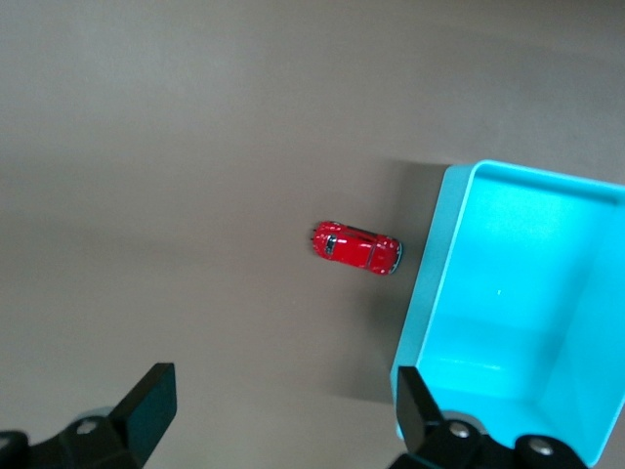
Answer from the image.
camera depth of point column 461, row 212 (centimeters): 35.1
point column 162, row 257 depth (centimeters): 47.1
Euclidean distance point column 545, row 125 to point column 394, row 130 (centimeters): 17.3
depth reading for point column 394, row 130 (centimeters): 43.0
nearer item, point column 143, row 117 vs point column 145, row 378: point column 145, row 378
depth at point column 545, row 125 (centimeters): 42.7
